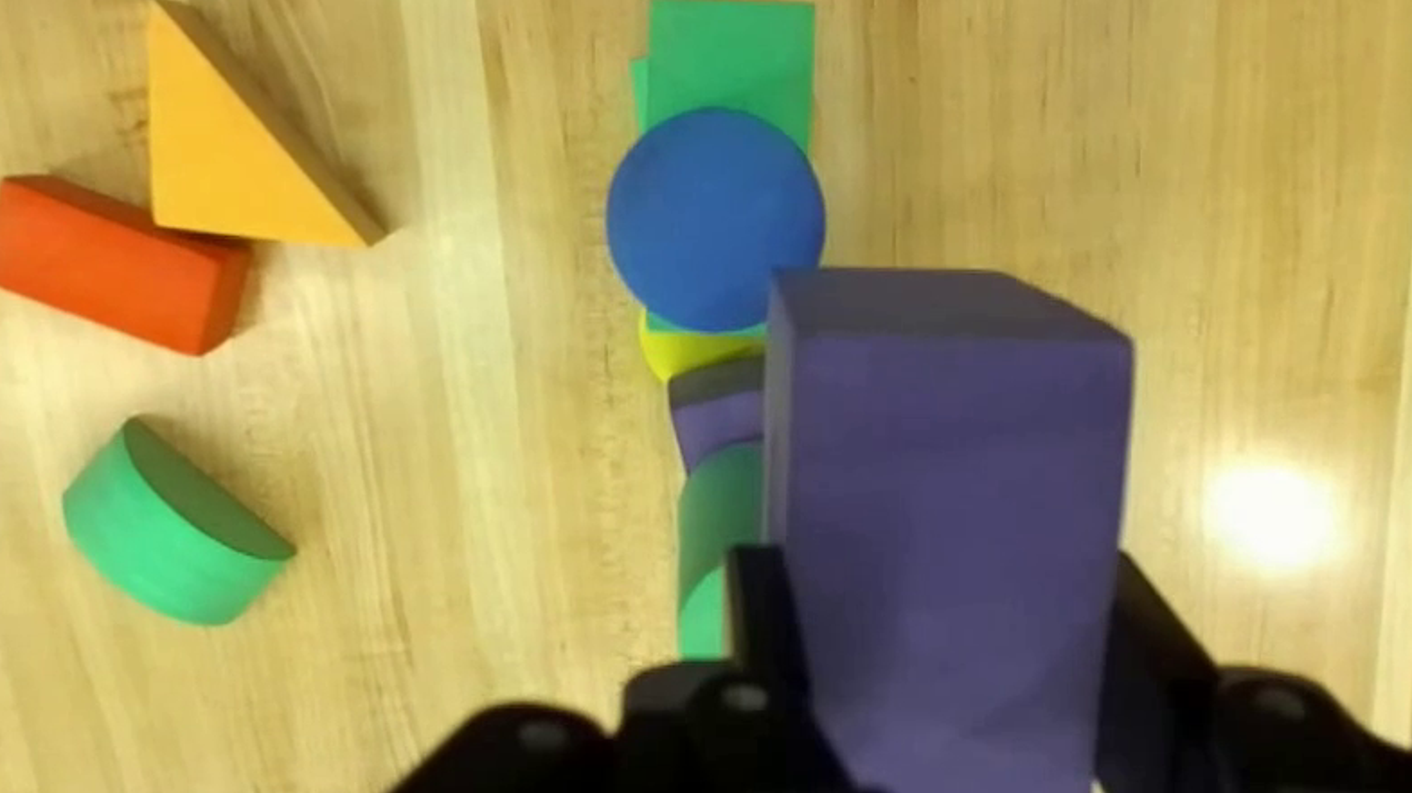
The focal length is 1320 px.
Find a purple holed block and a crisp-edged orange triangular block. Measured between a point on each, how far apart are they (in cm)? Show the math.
Purple holed block: at (952, 567), depth ≈ 15.3 cm
Crisp-edged orange triangular block: at (232, 155), depth ≈ 44.1 cm
Gap across the image ≈ 22.2 cm
Depth gap = 44.1 - 15.3 = 28.8 cm
Distance = √(gap across the image² + depth gap²) = √(22.2² + 28.8²) = 36.4 cm
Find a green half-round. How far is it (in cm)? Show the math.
Position in the image: (169, 538)
Edge pixels: (83, 466), (249, 604)
Size in pixels = √((249 - 83)² + (604 - 466)²) = 216 px
Real size ≈ 7.7 cm
Depth = focal length × real size / size in pixels = 1320 × 7.7 / 216 = 47.1 cm
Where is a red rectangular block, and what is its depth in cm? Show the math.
Position in the image: (110, 265)
Edge pixels: (94, 323), (134, 206)
Size in pixels = √((134 - 94)² + (323 - 206)²) = 124 px
Real size ≈ 4.3 cm
Depth = focal length × real size / size in pixels = 1320 × 4.3 / 124 = 45.8 cm
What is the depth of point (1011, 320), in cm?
16.2
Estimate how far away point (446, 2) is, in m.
0.47
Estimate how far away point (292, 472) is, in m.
0.51
